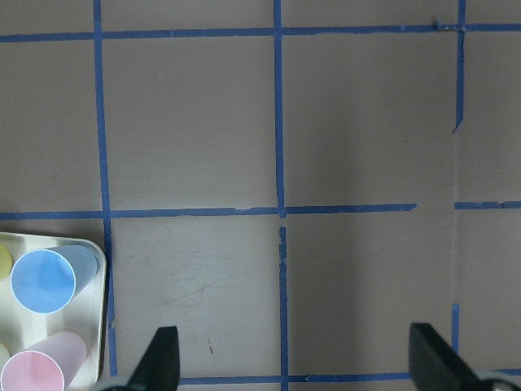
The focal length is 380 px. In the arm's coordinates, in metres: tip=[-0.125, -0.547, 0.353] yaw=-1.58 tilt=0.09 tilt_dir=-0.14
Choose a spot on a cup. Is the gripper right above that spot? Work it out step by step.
Cup: pixel (47, 276)
Where the gripper would land: (271, 233)
Error right in the picture ≈ -0.291 m
Error up in the picture ≈ -0.046 m
Picture right, in the arm's axes = (cos(yaw), sin(yaw)) = (cos(-1.58), sin(-1.58)) = (-0.009, -1.000)
Picture up, in the arm's axes = (-sin(yaw), cos(yaw)) = (1.000, -0.009)
Move = error right × picture right + error up × picture up = -0.291 × (-0.009, -1.000) + (-0.046) × (1.000, -0.009) = (-0.043, 0.291) m
New position = tip + move = (-0.125, -0.547) + (-0.043, 0.291) = (-0.168, -0.256) m
Length of the move = √((-0.043)² + 0.291²) = 0.294 m
Lined up (within 0.02 m)? 0.294 ≥ 0.02, so no
